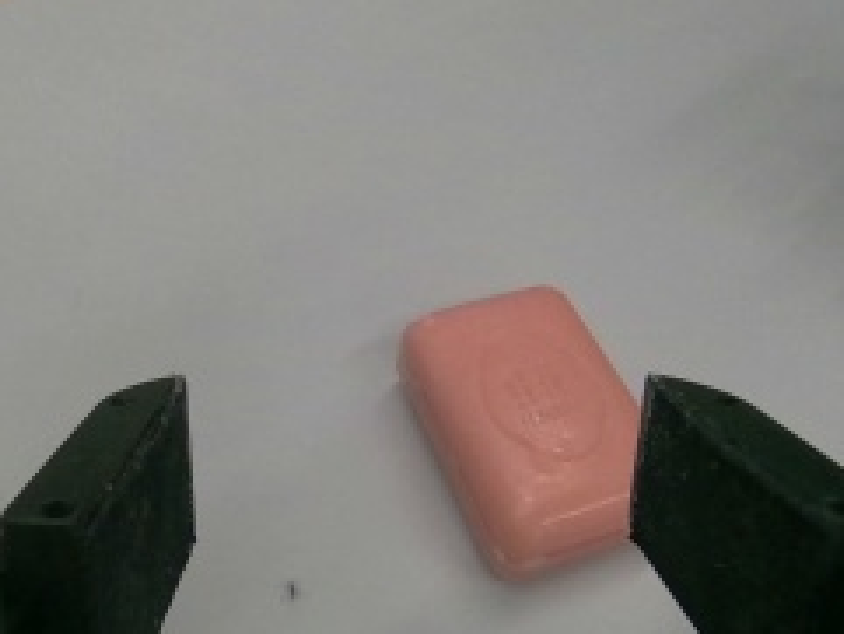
The span of the pink soap bar from edge to edge is 0.05 metres.
Based on the photo, the length of the pink soap bar is estimated at 0.08 metres.
The pink soap bar sits 0.21 metres from the camera.
